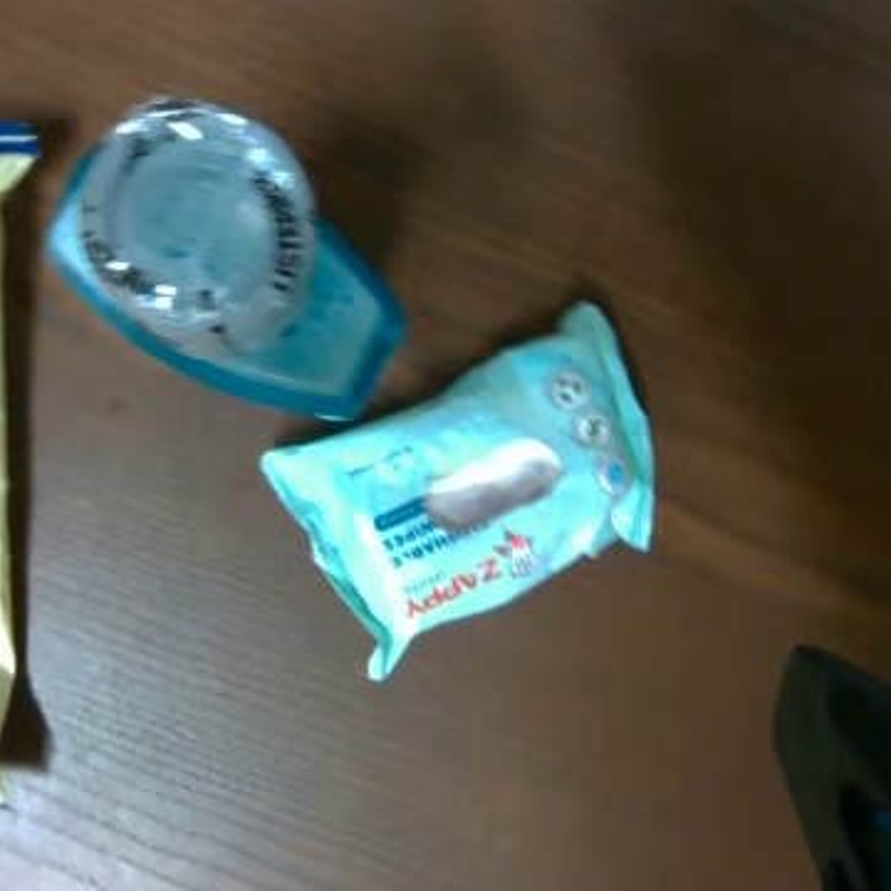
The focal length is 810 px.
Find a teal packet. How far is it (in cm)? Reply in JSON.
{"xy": [488, 486], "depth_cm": 25.3}
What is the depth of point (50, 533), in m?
0.274
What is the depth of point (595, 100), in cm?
28.8
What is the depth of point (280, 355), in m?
0.139
